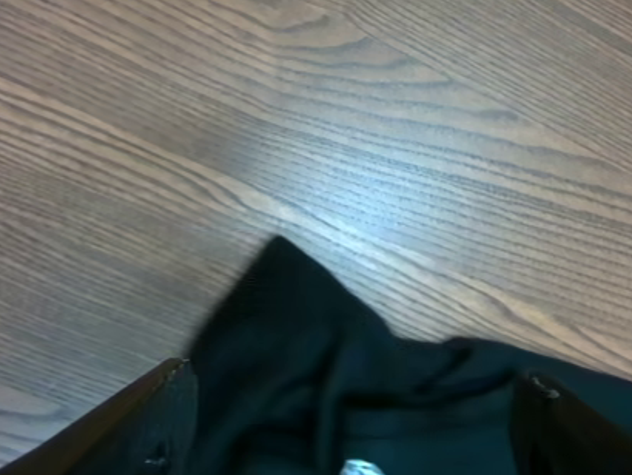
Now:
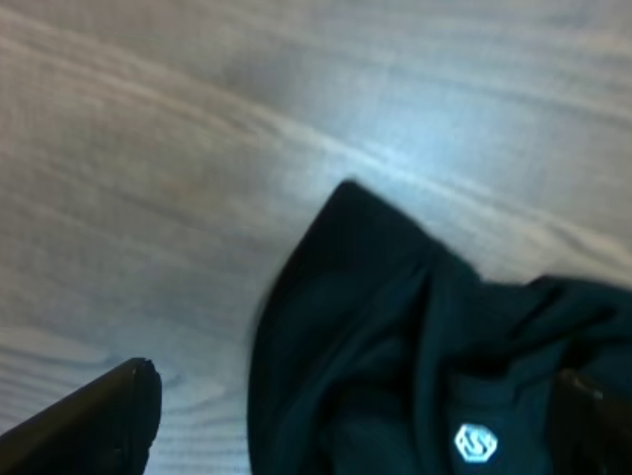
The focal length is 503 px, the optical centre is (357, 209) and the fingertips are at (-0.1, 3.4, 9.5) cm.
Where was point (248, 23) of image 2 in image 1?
[219, 102]
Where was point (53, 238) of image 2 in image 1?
[15, 291]
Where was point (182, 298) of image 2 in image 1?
[131, 350]
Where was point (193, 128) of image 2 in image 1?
[159, 193]
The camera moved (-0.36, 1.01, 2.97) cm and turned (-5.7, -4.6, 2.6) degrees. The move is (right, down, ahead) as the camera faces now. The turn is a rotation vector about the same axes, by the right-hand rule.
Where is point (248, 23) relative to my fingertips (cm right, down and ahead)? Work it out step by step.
Match in image 1: (219, 102)
Lens distortion: small
Corrected for the turn = (219, 102) rotated by (5.7, 4.6, -2.6) degrees = (253, 57)
Shift in y = 57 - 23 = 34 px
Pixels from centre = 57 - 209 = -152 px
Depth = (focal length × move down - pixels from centre × move ahead) / shift = (503 × 1.01 - (-152) × 2.97) / 34 = (508.03 - (-451.44)) / 34 = 959.47 / 34 = 28.2 cm
Right of the camera = (x - centre x) × depth / focal length = (248 - 357) × 28.2 / 503 = -6.1 cm
Down from the camera = (y - centre y) × depth / focal length = (23 - 209) × 28.2 / 503 = -10.4 cm
Offset = (right, down, depth) - fingertips = (-6.1, -10.4, 28.2) - (-0.1, 3.4, 9.5) = (-6.0, -13.8, 18.7) cm
Between the fingers? no
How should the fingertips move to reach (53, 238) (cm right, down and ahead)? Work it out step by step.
Match in image 1: (15, 291)
Lens distortion: small
Corrected for the turn = (15, 291) rotated by (5.7, 4.6, -2.6) degrees = (77, 251)
Shift in x = 77 - 53 = 24 px
Pixels from centre = 77 - 357 = -280 px
Depth = (focal length × move right - pixels from centre × move ahead) / shift = (503 × (-0.36) - (-280) × 2.97) / 24 = (-181.08 - (-831.6)) / 24 = 650.52 / 24 = 27.1 cm
Right of the camera ≈ -16.6 cm
Down from the camera ≈ 1.6 cm
Offset = (right, down, depth) - fingertips = (-16.6, 1.6, 27.1) - (-0.1, 3.4, 9.5) = (-16.5, -1.8, 17.6) cm
Between the fingers? no
